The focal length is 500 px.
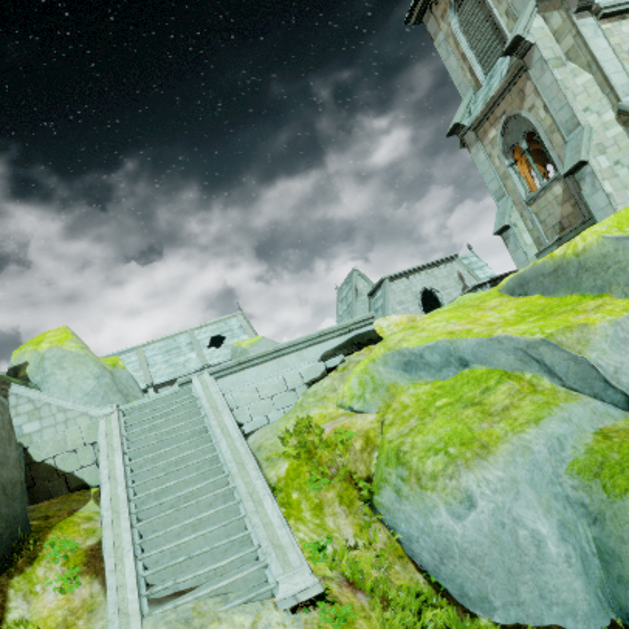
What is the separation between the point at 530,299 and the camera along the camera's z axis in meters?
12.9

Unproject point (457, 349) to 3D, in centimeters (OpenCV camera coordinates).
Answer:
(308, 83, 1107)

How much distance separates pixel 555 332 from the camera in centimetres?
969

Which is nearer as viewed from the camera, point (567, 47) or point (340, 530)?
point (340, 530)

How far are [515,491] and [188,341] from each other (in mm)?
48668

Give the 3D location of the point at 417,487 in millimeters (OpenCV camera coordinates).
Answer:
(1741, 3016, 8480)

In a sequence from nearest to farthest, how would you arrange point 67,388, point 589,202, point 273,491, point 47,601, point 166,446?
point 47,601, point 273,491, point 166,446, point 589,202, point 67,388

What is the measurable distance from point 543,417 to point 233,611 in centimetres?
592

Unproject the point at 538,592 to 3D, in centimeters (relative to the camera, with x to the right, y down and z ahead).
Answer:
(336, 425, 748)

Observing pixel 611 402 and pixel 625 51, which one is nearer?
pixel 611 402

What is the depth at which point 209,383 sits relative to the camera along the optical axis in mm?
12857

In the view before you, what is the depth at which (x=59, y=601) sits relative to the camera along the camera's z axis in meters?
7.46

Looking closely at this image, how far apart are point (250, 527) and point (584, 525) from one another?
536cm

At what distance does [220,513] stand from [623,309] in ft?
27.6

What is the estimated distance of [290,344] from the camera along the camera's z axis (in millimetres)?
14276

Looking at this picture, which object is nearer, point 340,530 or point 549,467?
point 549,467

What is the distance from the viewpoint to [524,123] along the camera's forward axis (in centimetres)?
1942

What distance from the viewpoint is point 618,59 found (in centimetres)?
1707

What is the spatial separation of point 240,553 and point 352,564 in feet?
6.22

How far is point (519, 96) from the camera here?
62.8 ft

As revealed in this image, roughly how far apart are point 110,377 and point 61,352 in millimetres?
2495

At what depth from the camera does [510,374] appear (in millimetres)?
10142

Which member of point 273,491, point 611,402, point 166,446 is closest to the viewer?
point 611,402
